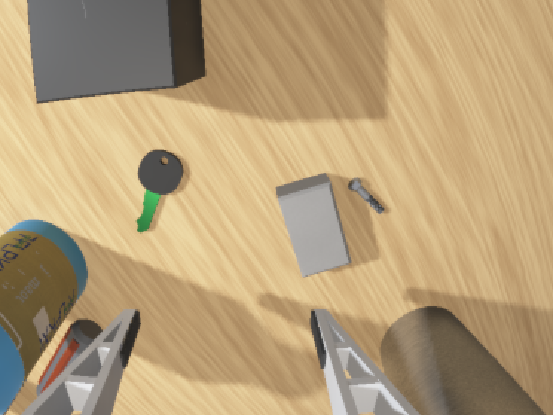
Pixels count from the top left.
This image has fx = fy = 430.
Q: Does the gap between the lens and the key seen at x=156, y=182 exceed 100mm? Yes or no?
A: Yes.
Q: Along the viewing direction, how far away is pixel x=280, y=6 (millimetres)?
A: 178mm from the camera.
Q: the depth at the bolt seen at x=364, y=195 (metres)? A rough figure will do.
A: 0.20m or so.
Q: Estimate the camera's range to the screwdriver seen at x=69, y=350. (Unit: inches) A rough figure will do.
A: 8in or so.
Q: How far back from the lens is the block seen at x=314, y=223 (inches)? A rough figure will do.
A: That's 8in.
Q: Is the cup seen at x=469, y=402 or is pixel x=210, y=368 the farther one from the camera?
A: Pixel x=210, y=368 is further.
